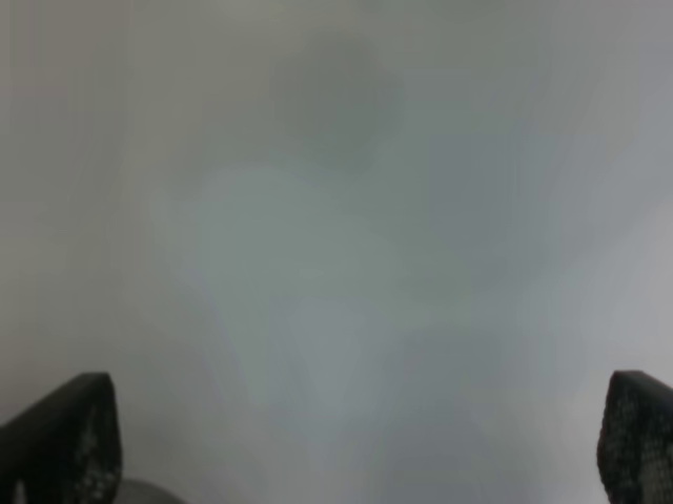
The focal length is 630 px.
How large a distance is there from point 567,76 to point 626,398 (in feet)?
0.67

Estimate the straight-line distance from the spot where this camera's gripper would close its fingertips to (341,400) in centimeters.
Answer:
21.3

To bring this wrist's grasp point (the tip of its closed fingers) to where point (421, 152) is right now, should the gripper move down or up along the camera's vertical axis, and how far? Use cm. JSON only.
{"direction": "up", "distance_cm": 7.9}

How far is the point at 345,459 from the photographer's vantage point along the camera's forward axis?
33.5 centimetres

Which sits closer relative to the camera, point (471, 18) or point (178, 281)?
point (471, 18)

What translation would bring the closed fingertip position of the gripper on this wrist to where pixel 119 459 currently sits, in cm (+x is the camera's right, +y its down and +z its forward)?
(-4.5, 0.8, 0.1)

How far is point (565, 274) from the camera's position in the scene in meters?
0.29

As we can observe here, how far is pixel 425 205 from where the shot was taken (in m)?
0.30

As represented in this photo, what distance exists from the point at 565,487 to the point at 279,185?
0.678 ft

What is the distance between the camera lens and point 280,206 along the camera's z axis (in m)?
0.31

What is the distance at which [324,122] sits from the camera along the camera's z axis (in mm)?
298

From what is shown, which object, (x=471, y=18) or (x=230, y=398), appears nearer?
(x=471, y=18)

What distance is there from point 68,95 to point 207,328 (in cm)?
13.5

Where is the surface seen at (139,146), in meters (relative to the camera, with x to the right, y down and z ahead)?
(-0.097, -0.055, 0.317)

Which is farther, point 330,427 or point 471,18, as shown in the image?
point 330,427

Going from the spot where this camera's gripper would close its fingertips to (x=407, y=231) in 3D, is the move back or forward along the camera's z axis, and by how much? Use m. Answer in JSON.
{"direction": "forward", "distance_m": 0.183}

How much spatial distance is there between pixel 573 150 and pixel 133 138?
20.9 cm

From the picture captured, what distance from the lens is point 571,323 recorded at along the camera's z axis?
300 millimetres

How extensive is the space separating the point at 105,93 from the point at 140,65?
2.3cm

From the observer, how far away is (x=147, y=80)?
30.8 cm

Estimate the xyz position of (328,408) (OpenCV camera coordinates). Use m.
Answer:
(-0.003, 0.080, 0.331)

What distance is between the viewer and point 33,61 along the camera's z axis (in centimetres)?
31.4

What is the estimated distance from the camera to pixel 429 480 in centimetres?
32.9

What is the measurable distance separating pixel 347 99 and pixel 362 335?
0.12 metres

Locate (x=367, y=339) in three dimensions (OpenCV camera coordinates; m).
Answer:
(0.017, 0.042, 0.319)
